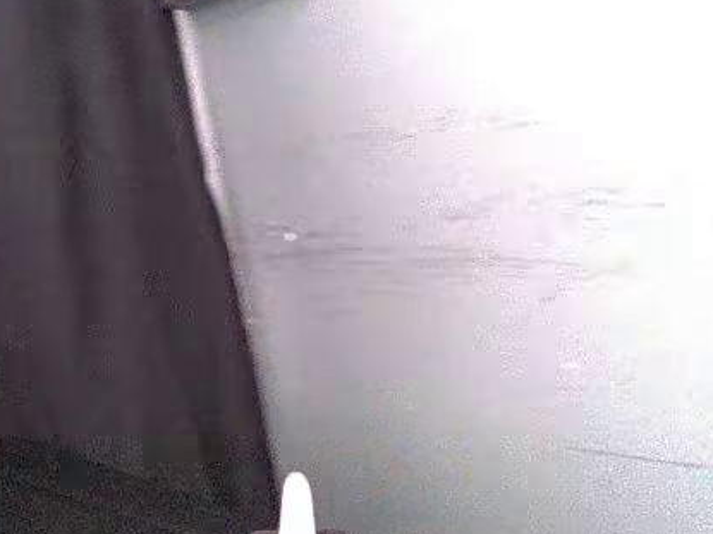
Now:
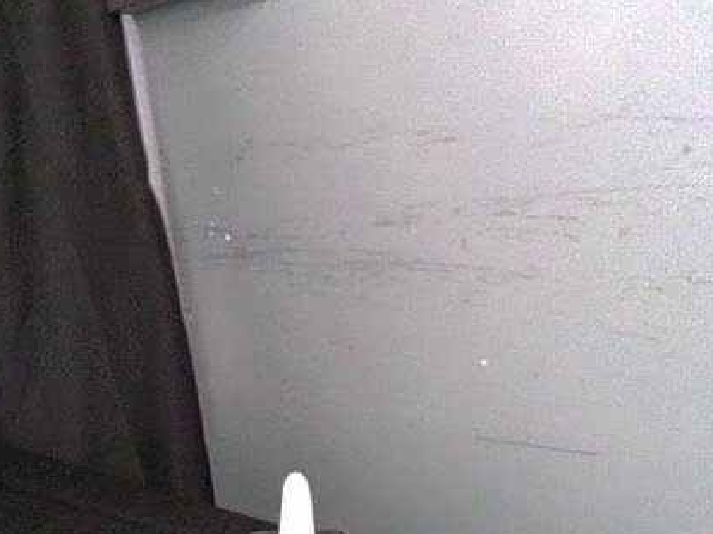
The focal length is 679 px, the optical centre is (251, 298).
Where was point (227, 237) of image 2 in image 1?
[288, 236]
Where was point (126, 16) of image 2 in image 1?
[179, 10]
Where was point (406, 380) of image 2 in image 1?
[481, 384]
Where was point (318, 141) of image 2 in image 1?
[382, 132]
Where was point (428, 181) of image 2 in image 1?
[503, 170]
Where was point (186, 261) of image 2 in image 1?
[246, 261]
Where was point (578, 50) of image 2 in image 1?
[675, 18]
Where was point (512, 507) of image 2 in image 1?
[602, 523]
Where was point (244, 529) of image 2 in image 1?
out of view
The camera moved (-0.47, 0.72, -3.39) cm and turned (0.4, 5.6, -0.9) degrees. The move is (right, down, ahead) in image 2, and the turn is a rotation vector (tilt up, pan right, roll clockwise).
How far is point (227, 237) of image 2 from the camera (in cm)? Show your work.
Match in image 1: (288, 236)
Lens distortion: small
Without the rotation = (288, 236) rotated by (-0.4, -5.6, 0.9) degrees = (223, 241)
Shift in x = 223 − 227 = -4 px, too small to triangulate
Depth ≈ 87.1 cm
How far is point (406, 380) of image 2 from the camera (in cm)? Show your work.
Match in image 1: (481, 384)
Lens distortion: small
Without the rotation = (481, 384) rotated by (-0.4, -5.6, 0.9) degrees = (408, 389)
Shift in y = 389 − 380 = 9 px, too small to triangulate
Depth ≈ 78.0 cm
